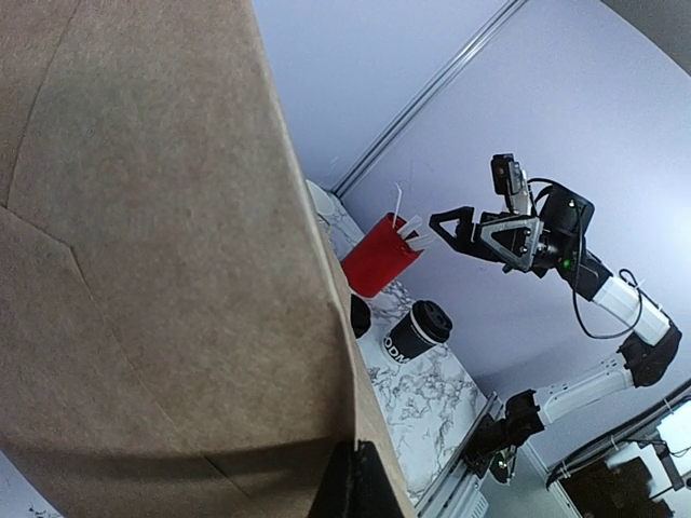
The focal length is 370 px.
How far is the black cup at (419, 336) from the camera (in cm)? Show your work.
Physical size: about 7.3 cm
Edges: (402, 319), (431, 348)
Apparent size = sqrt((431 - 402)^2 + (348 - 319)^2) = 41 px
Distance from the camera = focal length * physical size / apparent size = 370 * 7.3 / 41 = 65.9 cm
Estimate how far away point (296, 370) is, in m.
0.074
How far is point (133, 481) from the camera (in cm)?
7.6
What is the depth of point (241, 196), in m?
0.063
